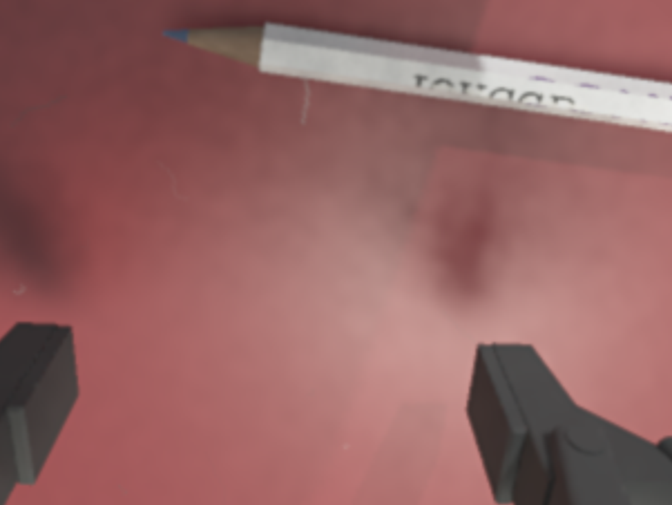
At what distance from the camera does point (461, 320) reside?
0.126m

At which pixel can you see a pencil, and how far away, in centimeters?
[541, 88], 9.9 centimeters

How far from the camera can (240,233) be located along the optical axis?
0.116 m

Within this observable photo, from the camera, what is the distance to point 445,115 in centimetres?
10.7

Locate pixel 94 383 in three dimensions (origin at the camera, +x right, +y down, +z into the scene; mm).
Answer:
(-48, 26, 130)

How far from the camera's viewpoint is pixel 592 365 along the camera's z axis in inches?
5.21

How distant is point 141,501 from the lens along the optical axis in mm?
145

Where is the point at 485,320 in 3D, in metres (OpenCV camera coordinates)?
(0.028, 0.013, 0.127)

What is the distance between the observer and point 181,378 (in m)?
0.130

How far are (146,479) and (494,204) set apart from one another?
9.2 cm

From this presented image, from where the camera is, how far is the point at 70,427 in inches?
5.33

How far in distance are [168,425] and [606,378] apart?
0.288 ft

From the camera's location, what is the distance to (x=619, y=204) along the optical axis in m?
0.116
